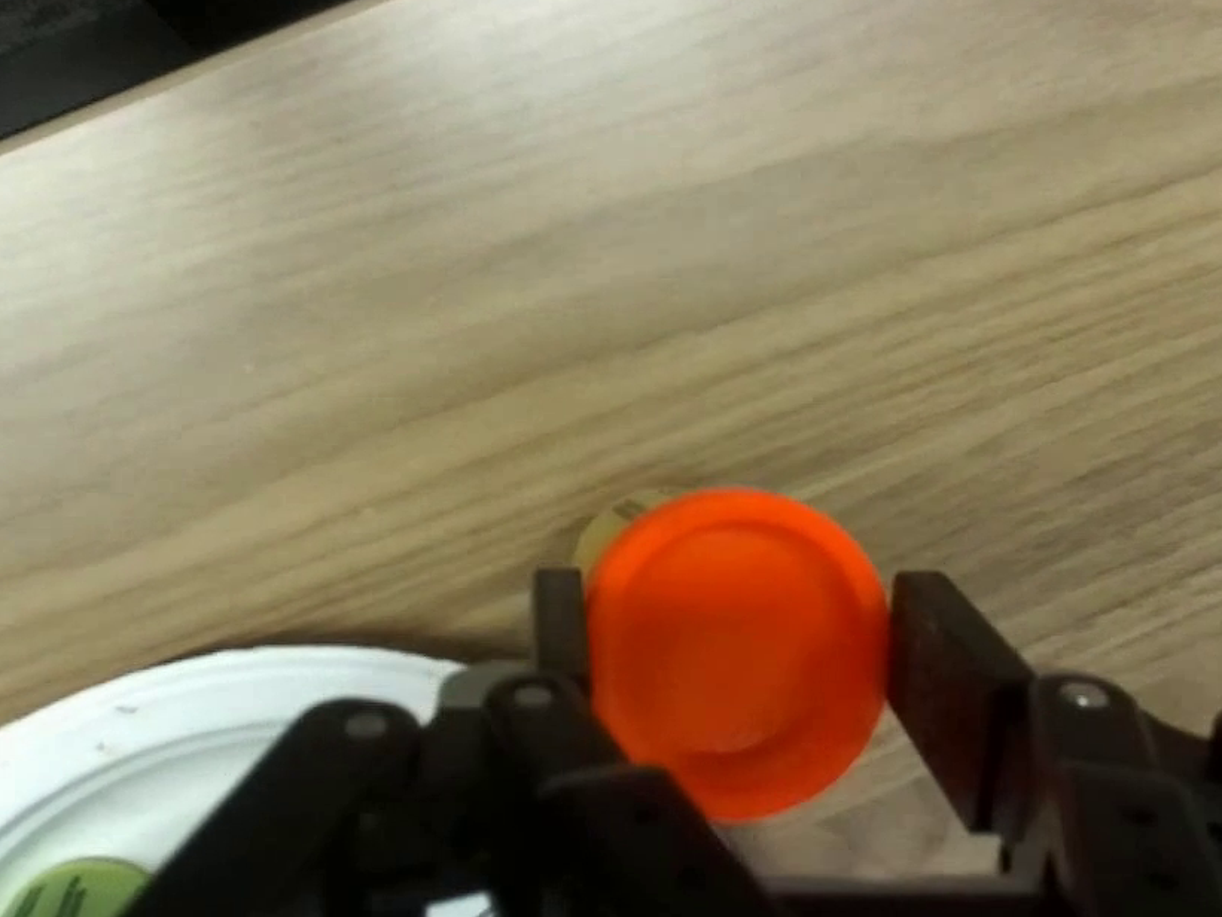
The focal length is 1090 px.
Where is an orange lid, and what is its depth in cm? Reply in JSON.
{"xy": [734, 602], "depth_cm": 16.8}
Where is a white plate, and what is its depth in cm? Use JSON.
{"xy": [104, 773], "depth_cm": 22.2}
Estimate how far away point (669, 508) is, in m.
0.167
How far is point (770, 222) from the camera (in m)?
0.229
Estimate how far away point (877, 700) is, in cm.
16.9
